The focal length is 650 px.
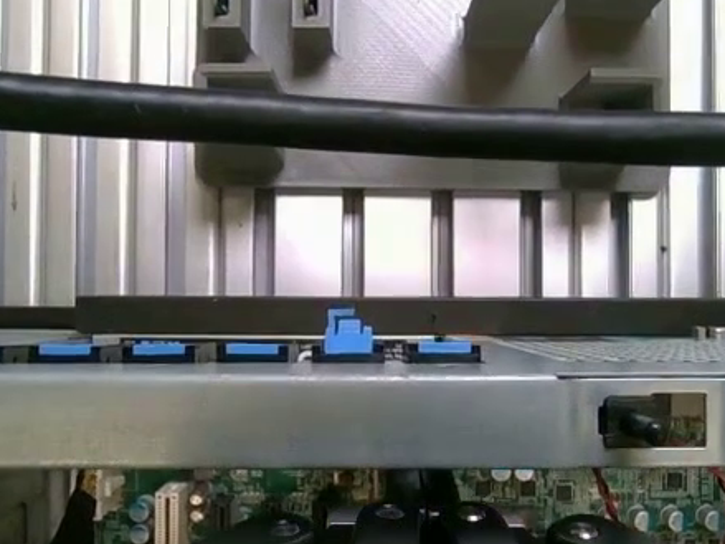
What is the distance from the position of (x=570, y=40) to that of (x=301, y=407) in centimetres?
23.9

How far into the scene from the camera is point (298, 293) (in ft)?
0.937

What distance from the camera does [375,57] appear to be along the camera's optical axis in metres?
0.288

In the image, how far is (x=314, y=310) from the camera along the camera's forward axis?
271 mm

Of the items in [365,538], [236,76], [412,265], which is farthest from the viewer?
[412,265]

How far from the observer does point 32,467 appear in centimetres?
11.4

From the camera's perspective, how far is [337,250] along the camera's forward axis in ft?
0.945

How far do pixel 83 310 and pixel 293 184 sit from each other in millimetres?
104

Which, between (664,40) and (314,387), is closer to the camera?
(314,387)

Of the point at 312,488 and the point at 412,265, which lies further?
the point at 412,265

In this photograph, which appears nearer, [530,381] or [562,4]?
[530,381]

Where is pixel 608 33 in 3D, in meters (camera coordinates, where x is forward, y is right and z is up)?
(0.290, 0.109, 0.105)

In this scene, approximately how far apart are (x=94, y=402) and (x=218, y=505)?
0.515 ft

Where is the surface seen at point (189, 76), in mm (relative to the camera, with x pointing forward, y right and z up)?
(291, -77, 86)

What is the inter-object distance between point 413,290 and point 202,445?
0.182 meters

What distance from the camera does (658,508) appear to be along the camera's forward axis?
0.261 metres

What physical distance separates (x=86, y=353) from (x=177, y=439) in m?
0.037

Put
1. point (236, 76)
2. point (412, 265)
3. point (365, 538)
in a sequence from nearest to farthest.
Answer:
1. point (365, 538)
2. point (236, 76)
3. point (412, 265)

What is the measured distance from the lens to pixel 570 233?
0.952 feet

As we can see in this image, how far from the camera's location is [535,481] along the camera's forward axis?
0.861 ft

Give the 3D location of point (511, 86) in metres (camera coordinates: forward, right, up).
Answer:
(0.288, 0.065, 0.081)

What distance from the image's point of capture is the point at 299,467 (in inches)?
4.50

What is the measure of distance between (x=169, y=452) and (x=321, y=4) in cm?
20.7
